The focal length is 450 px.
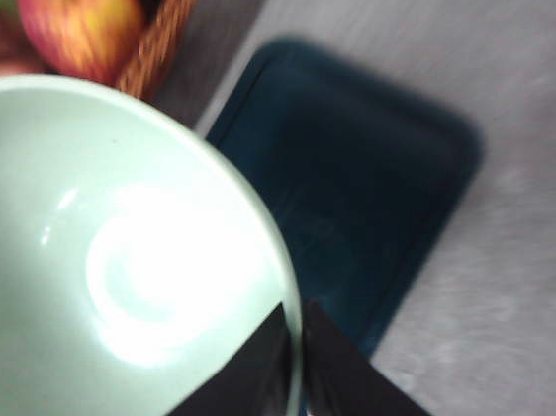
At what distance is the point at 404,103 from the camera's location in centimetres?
27.5

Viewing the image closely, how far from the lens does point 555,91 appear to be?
26.6 cm

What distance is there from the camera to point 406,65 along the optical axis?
0.932 feet

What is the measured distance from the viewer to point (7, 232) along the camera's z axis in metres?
0.158

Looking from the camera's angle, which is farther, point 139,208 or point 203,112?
point 203,112

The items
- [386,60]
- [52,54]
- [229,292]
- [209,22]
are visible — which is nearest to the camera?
[229,292]

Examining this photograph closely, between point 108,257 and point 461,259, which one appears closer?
point 108,257

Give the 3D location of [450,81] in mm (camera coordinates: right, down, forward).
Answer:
(108, -79, 278)

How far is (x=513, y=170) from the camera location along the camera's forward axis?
265 millimetres

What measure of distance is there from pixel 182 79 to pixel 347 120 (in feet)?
0.387

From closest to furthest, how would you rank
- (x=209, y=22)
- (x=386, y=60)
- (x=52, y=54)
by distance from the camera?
(x=52, y=54)
(x=386, y=60)
(x=209, y=22)

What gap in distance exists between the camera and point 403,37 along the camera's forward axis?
287mm

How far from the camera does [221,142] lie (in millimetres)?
298

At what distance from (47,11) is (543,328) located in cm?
32.8

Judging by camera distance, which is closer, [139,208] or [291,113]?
[139,208]

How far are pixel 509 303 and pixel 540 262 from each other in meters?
0.031

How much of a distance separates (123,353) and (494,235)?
0.213m

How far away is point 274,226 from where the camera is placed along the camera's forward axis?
0.101m

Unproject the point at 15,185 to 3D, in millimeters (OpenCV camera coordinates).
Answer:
(-86, -7, 151)

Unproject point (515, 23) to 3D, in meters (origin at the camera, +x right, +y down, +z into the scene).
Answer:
(0.148, -0.115, 0.275)

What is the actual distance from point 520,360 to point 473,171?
4.46 inches

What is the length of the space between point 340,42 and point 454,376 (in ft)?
0.721

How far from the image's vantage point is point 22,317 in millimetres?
164
